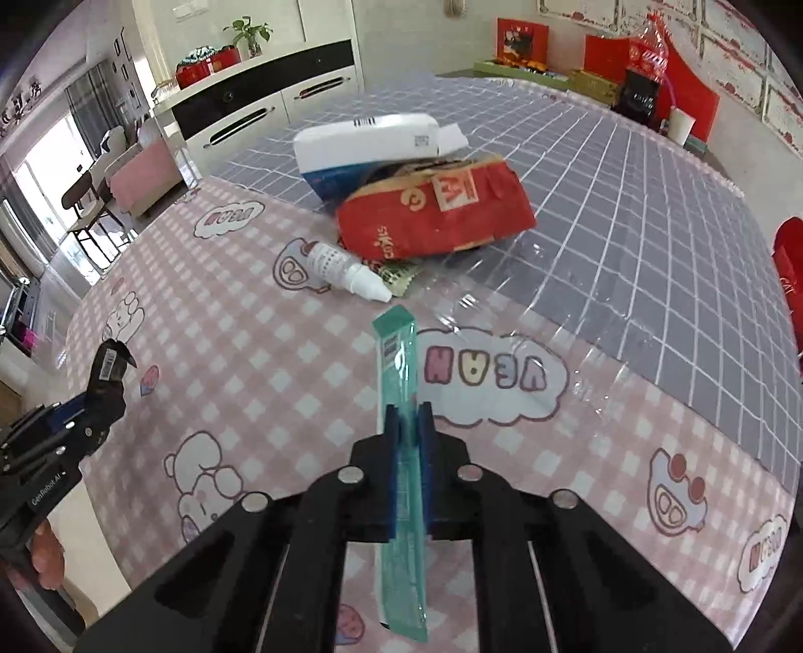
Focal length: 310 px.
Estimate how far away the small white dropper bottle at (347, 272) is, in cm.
18.8
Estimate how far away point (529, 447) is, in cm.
13.8
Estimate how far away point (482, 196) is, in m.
0.18
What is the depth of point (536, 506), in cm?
6.9
